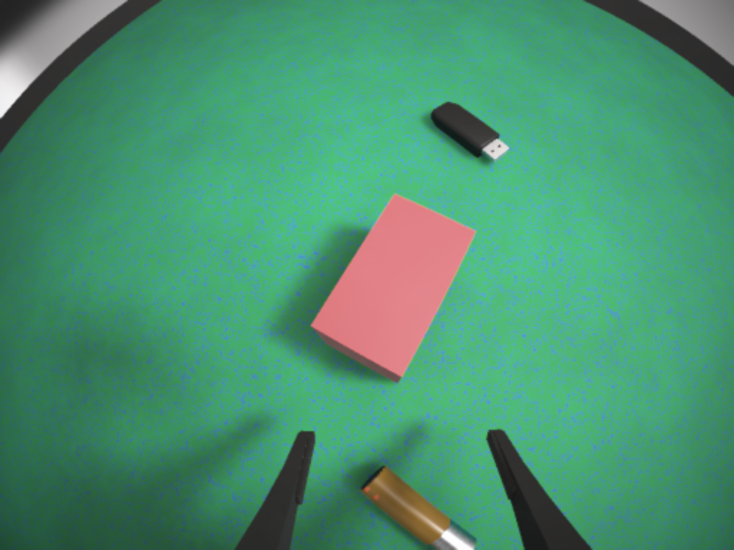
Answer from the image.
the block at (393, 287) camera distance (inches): 4.6
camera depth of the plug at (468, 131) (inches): 6.8
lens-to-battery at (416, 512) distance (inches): 4.1
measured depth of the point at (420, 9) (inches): 9.8
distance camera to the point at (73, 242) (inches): 6.9
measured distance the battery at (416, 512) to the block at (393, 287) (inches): 3.3
